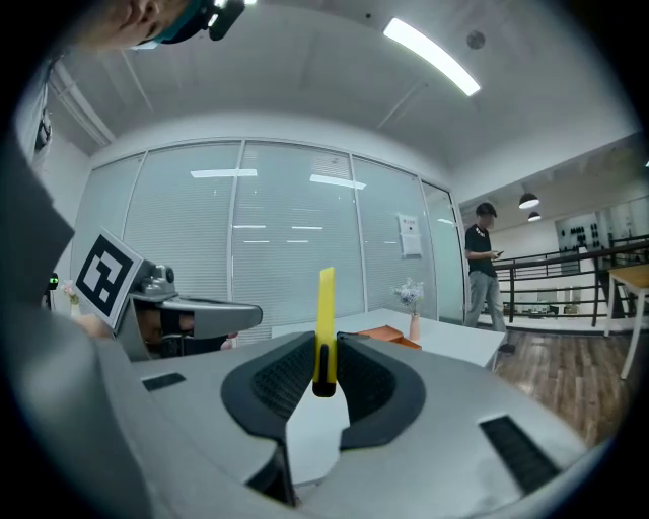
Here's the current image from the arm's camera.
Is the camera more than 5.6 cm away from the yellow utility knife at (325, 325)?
yes
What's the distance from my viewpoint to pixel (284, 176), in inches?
I'd estimate 51.3 in.
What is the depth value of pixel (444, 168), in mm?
Roughly 2395 mm.
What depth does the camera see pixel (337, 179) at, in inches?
Its depth is about 58.2 in.
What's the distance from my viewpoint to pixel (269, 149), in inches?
Depth: 50.8 in.
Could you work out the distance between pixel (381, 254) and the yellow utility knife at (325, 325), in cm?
roughly 154.7 cm
